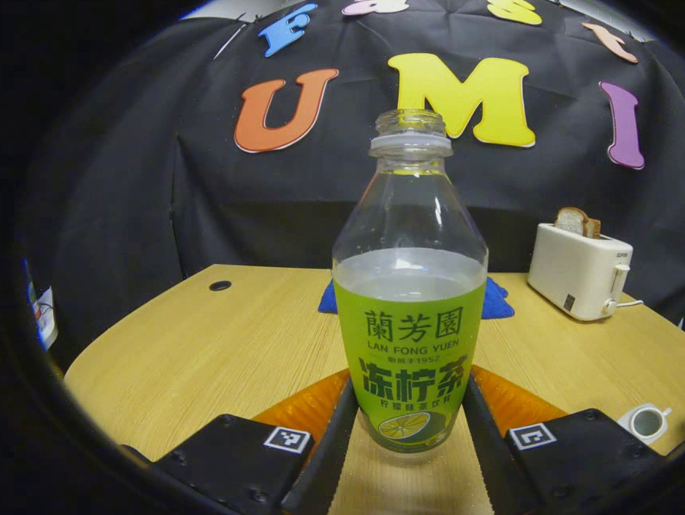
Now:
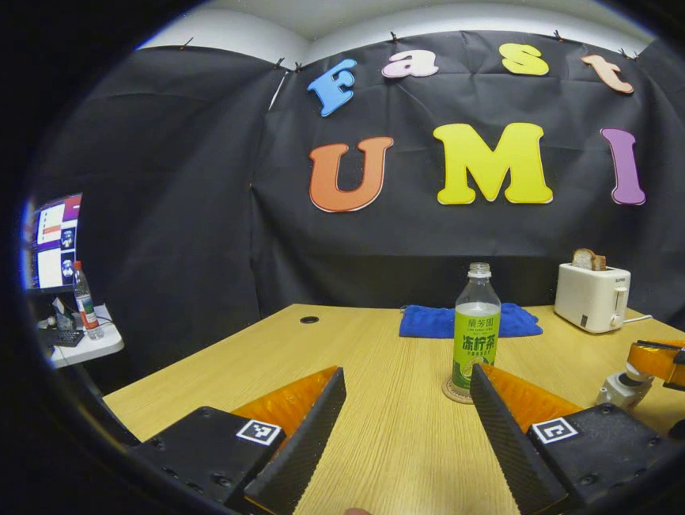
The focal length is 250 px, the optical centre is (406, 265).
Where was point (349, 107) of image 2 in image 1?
[296, 45]
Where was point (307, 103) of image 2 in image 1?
[253, 47]
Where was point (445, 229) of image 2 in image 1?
hidden
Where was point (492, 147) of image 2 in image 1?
[461, 79]
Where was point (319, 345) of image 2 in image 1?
[222, 320]
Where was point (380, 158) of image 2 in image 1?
[320, 90]
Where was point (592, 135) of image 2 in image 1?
[589, 86]
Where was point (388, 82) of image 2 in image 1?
[347, 19]
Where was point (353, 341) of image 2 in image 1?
[259, 317]
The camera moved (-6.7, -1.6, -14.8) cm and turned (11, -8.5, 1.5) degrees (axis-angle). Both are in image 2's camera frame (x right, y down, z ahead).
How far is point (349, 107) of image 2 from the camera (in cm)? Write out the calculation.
Same point in image 1: (296, 45)
Lens distortion: too large to triangulate
Depth ≈ 70.8 cm
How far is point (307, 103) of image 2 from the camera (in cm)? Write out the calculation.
Same point in image 1: (253, 47)
Lens distortion: too large to triangulate
Depth ≈ 74.2 cm
